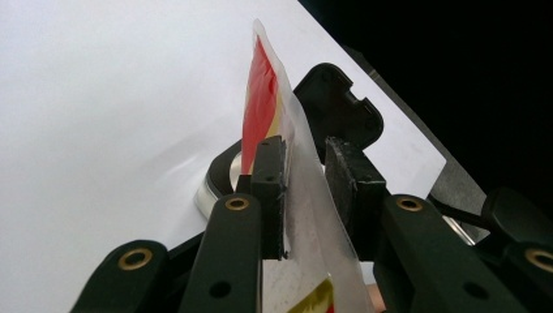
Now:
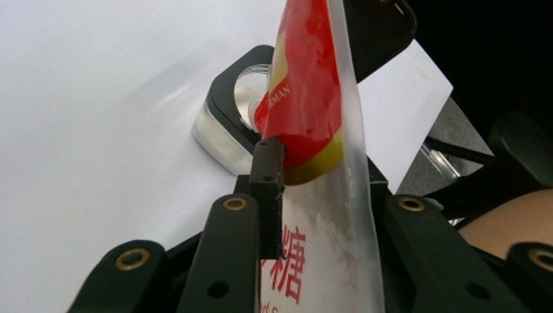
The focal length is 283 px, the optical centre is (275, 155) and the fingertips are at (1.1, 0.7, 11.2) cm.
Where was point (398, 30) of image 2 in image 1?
[369, 126]
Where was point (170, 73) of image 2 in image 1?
[180, 147]
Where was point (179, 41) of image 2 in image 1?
[191, 119]
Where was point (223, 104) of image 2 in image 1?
[219, 181]
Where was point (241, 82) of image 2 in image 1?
[236, 161]
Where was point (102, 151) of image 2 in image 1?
[113, 214]
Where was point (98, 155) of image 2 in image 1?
[109, 218]
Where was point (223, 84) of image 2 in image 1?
[221, 163]
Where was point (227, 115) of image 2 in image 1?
[222, 190]
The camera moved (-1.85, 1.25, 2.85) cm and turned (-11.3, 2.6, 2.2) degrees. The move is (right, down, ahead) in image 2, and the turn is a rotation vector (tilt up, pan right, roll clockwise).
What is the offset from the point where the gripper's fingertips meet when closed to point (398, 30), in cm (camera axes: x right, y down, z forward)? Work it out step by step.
In image 1: (369, 126)
Lens distortion: small
Without the rotation = (369, 126) rotated by (11.3, -2.6, -2.2) degrees = (356, 65)
Shift in x = 356 - 398 = -42 px
Pixels from centre = 356 - 275 = 81 px
Depth = (focal length * move right - pixels from centre * move ahead) / shift = (283 * (-1.85) - 81 * 2.85) / (-42) = (-523.55 - 230.85) / (-42) = -754.4 / (-42) = 18.0 cm
Right of the camera = (x - centre x) * depth / focal length = (398 - 275) * 18.0 / 283 = 7.8 cm
Down from the camera = (y - centre y) * depth / focal length = (30 - 155) * 18.0 / 283 = -8.0 cm
From the fingertips = (right, down, depth) - fingertips = (7.8, -8.0, 18.0) - (1.1, 0.7, 11.2) = (6.7, -8.7, 6.8) cm
Between the fingers? no
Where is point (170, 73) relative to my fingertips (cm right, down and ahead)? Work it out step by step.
In image 1: (180, 147)
Lens distortion: small
Without the rotation = (180, 147) rotated by (11.3, -2.6, -2.2) degrees = (162, 94)
Shift in y = 94 - 73 = 21 px
Pixels from centre = 94 - 155 = -61 px
Depth = (focal length * move down - pixels from centre * move ahead) / shift = (283 * 1.25 - (-61) * 2.85) / 21 = (353.75 - (-173.85)) / 21 = 527.6 / 21 = 25.1 cm
Right of the camera = (x - centre x) * depth / focal length = (170 - 275) * 25.1 / 283 = -9.3 cm
Down from the camera = (y - centre y) * depth / focal length = (73 - 155) * 25.1 / 283 = -7.3 cm
From the fingertips = (right, down, depth) - fingertips = (-9.3, -7.3, 25.1) - (1.1, 0.7, 11.2) = (-10.4, -8.0, 13.9) cm
Between the fingers? no
